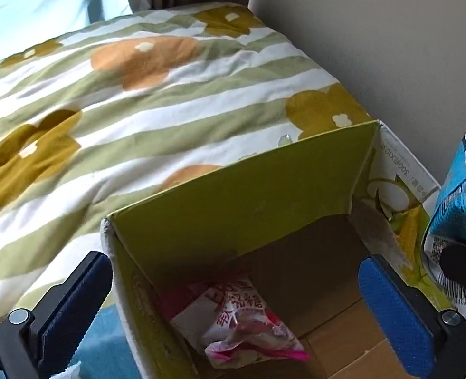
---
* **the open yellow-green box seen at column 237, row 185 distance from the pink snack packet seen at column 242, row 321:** 10.6 centimeters
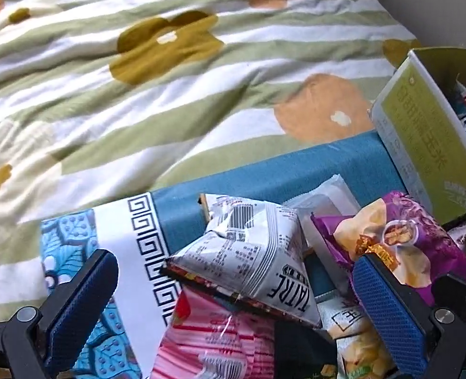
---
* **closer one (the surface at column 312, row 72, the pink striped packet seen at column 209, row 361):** the pink striped packet seen at column 209, row 361
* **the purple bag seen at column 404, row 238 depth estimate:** 18.5 centimeters
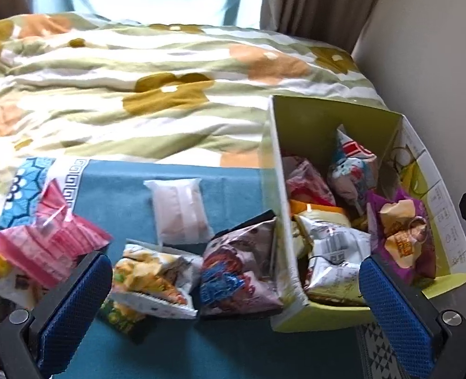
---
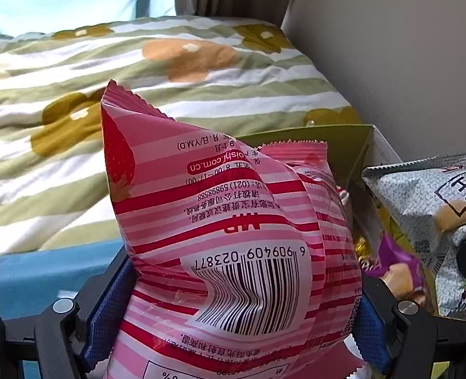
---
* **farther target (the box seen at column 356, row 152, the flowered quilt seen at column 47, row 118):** the flowered quilt
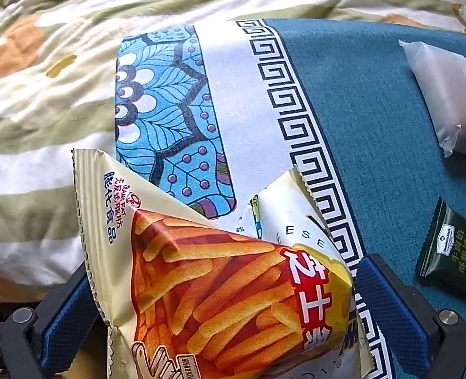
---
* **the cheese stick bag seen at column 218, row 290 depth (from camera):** 7.6 centimeters
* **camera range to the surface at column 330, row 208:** 15.6 centimeters
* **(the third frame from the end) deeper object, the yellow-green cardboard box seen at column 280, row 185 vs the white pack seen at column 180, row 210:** the white pack
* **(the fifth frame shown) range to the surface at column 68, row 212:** 36.6 centimeters
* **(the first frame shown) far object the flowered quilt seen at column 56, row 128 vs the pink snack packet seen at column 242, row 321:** the flowered quilt
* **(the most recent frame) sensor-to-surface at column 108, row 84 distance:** 41.2 centimeters
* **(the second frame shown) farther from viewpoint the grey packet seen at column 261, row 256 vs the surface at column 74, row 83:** the surface at column 74, row 83
